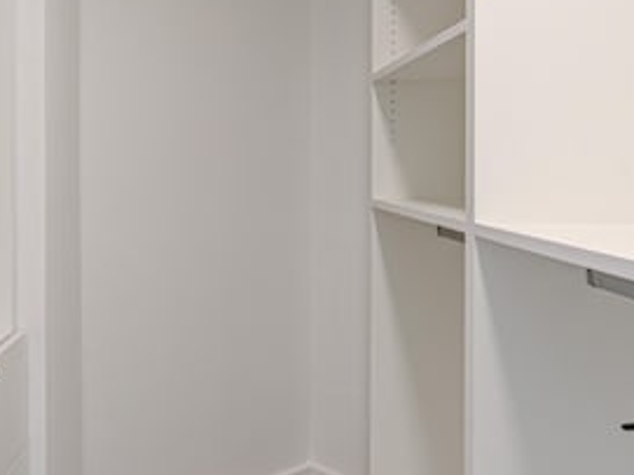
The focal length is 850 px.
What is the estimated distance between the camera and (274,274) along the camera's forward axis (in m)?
3.07

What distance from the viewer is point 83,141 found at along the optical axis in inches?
93.7

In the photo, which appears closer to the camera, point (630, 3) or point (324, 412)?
point (630, 3)

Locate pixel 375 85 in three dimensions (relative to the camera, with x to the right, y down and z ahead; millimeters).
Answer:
(160, -437, 2477)

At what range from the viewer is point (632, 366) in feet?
5.17

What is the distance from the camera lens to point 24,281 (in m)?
1.90

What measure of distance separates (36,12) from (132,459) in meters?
1.40

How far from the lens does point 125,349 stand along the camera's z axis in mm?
2556

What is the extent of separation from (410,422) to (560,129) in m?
1.32

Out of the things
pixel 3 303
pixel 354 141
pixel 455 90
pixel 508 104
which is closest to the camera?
pixel 508 104

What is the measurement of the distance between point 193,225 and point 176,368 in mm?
461

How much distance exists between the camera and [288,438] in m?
3.16

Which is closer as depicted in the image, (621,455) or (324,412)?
(621,455)

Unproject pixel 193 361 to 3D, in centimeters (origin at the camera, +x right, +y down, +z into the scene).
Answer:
(-41, 40, 279)

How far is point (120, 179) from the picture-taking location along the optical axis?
8.19ft

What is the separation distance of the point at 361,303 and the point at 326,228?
11.5 inches

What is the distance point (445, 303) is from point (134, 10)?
4.15 ft

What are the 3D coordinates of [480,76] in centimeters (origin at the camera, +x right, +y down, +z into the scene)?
(26, -27, 146)

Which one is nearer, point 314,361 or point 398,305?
point 398,305

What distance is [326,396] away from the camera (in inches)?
125

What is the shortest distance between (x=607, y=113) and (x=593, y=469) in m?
0.60

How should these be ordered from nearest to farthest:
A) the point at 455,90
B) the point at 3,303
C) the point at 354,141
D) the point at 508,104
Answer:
the point at 508,104
the point at 3,303
the point at 455,90
the point at 354,141

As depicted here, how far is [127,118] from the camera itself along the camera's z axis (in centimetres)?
251
